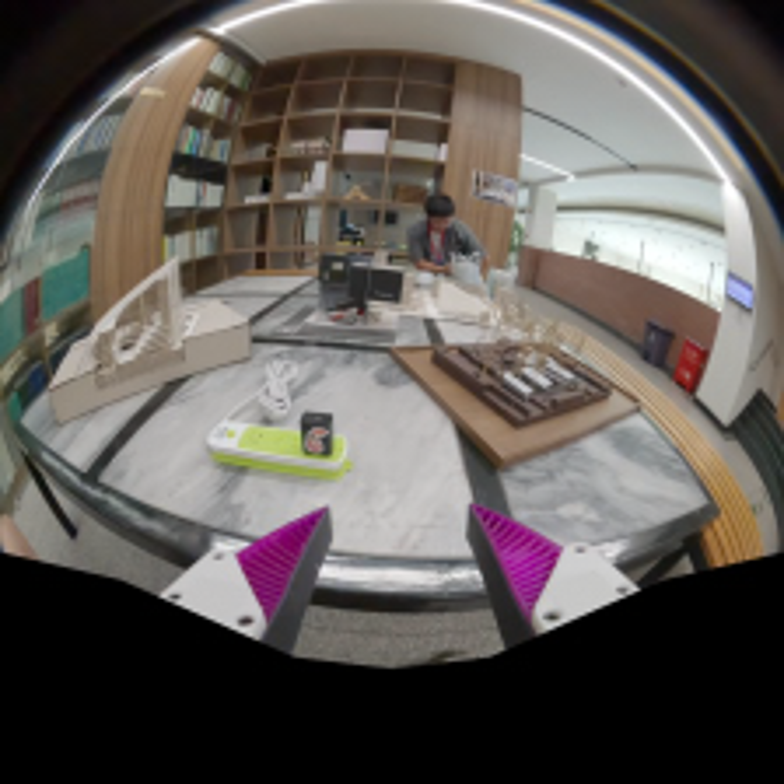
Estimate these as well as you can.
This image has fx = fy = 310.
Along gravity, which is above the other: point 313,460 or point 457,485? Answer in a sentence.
Point 313,460 is higher.
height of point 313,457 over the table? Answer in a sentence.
Its height is 2.7 cm.
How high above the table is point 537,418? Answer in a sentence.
It's 1.6 cm up.
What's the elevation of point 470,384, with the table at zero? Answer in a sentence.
Its height is 1.9 cm.
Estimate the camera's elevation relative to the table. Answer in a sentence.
The camera is at 29.3 cm.
